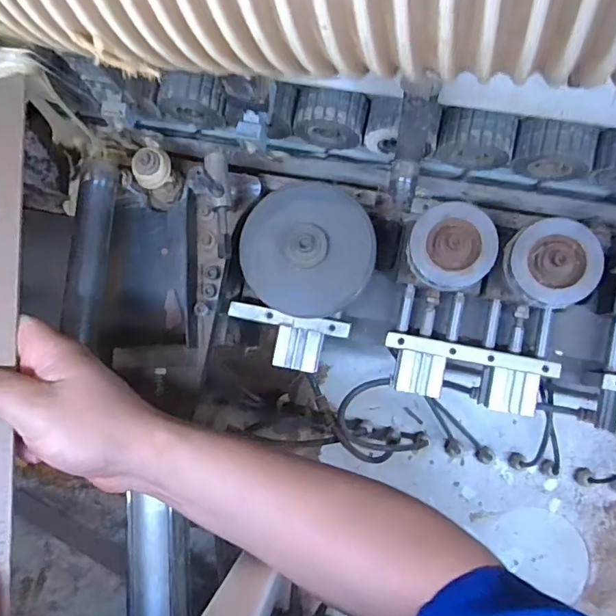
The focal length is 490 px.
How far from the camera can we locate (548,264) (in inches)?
16.12

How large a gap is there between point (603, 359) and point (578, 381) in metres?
0.03

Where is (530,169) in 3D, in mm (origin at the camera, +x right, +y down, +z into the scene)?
(185, -114, 402)

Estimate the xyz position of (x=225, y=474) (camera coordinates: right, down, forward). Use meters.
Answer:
(-0.053, 0.107, 0.312)

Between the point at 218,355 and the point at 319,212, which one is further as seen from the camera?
the point at 218,355

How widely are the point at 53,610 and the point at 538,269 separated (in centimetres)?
78.1

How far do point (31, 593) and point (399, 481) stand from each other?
0.55 m

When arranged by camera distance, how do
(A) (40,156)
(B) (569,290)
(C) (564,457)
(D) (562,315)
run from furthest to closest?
1. (C) (564,457)
2. (D) (562,315)
3. (A) (40,156)
4. (B) (569,290)

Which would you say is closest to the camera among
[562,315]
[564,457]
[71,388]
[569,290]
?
[71,388]

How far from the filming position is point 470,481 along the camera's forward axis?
63.8 cm

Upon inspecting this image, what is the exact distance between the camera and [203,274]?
0.48m

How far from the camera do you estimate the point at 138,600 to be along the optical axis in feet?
1.35

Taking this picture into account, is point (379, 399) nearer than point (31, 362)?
No

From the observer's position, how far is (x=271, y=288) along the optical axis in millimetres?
442

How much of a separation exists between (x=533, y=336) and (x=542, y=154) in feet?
0.64

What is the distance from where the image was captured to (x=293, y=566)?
0.32 meters

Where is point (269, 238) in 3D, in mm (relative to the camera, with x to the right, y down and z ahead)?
(-34, -62, 439)

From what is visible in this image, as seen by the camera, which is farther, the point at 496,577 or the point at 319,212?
the point at 319,212

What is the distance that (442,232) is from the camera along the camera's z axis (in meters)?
0.43

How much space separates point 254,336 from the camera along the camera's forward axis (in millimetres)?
666

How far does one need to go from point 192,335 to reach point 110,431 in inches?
6.48

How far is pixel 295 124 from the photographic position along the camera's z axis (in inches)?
16.36

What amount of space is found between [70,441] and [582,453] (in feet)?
2.05
